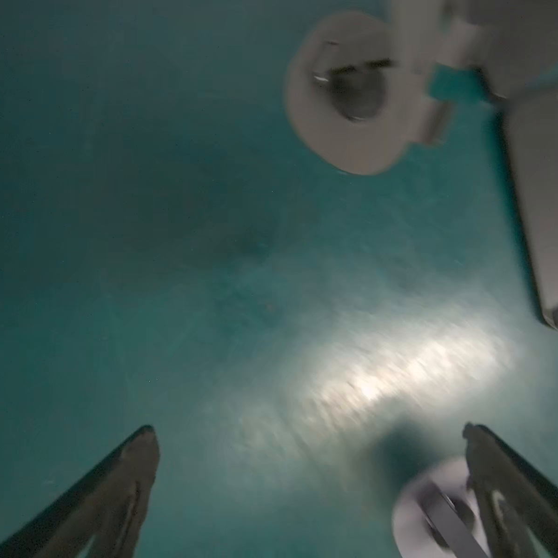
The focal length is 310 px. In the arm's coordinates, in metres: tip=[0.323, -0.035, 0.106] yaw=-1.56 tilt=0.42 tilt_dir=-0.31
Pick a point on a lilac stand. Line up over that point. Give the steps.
Lilac stand: pixel (435, 512)
Spot straight below the gripper: (286, 348)
Offset right in the image ≈ 0.099 m
Offset up in the image ≈ -0.108 m
Image right, in the arm's axes = (cos(yaw), sin(yaw)) = (cos(-1.56), sin(-1.56)) = (0.011, -1.000)
Image up, in the arm's axes = (-sin(yaw), cos(yaw)) = (1.000, 0.011)
Move = offset right · image right + offset up · image up = 0.099 · (0.011, -1.000) + (-0.108) · (1.000, 0.011) = (-0.107, -0.100) m
Target = tip + move = (0.323, -0.035) + (-0.107, -0.100) = (0.216, -0.135) m
Length of the move = √((-0.107)² + (-0.100)²) = 0.146 m
Lined up already (within 0.02 m)? 0.146 ≥ 0.02, so no
